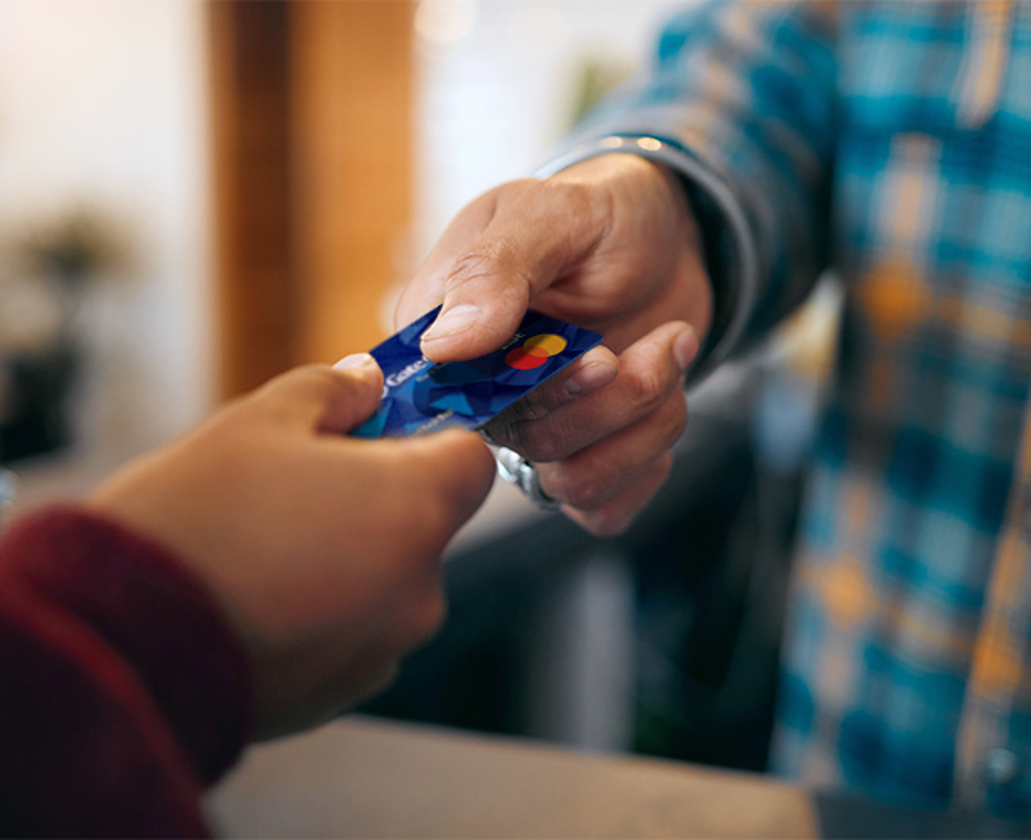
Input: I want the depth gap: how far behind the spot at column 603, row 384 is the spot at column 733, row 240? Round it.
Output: 10 centimetres.
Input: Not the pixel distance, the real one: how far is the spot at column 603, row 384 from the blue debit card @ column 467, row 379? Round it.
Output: 4 centimetres.
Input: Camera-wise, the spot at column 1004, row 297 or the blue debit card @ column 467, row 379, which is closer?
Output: The blue debit card @ column 467, row 379.
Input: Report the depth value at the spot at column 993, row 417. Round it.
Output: 54 centimetres.
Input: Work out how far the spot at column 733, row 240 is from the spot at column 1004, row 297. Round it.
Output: 14 centimetres.
